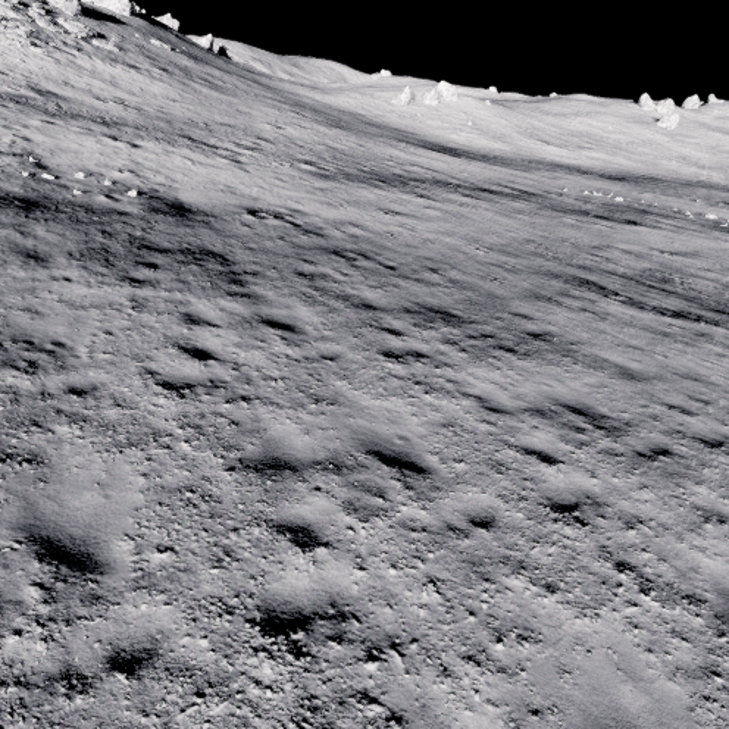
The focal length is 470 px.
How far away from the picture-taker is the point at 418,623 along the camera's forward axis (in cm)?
453

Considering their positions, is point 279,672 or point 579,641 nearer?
point 279,672

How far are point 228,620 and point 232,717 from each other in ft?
2.65

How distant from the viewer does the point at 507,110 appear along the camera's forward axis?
79.9 m

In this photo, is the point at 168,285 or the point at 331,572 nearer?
the point at 331,572

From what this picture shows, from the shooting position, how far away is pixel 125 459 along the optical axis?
5590mm

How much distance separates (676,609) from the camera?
17.5 feet

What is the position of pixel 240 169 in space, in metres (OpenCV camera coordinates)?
(-5.74, -8.83, 21.81)

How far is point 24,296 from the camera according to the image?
8.51m

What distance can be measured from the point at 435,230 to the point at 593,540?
14544 millimetres

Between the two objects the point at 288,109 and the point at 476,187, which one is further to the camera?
the point at 288,109

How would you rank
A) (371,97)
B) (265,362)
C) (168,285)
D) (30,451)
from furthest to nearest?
(371,97), (168,285), (265,362), (30,451)

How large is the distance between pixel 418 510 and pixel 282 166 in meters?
22.1

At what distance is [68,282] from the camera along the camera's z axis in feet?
30.5

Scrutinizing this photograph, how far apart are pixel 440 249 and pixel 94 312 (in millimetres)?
11296

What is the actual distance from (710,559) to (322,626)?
5.15 meters

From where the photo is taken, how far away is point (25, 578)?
408 centimetres

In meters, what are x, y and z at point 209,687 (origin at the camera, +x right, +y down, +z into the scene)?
(-1.29, 2.67, 3.65)

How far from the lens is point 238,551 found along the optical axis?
189 inches

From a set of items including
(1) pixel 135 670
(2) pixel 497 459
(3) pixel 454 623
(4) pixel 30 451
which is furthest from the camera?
(2) pixel 497 459

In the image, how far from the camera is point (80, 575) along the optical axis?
4215 millimetres

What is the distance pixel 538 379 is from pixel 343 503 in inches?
217

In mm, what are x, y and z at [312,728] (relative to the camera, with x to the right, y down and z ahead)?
(-422, 2918, 3559)
